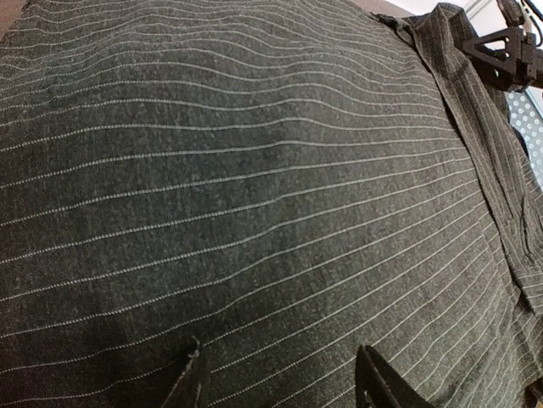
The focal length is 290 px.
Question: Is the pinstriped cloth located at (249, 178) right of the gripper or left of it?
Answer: Left

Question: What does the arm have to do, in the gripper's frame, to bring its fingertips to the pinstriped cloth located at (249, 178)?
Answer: Left: 0.6 in, up: 1.9 in, forward: 2.3 in

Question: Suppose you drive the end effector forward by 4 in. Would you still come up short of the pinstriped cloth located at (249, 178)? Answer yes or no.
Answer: No

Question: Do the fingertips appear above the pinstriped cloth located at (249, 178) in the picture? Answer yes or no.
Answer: No

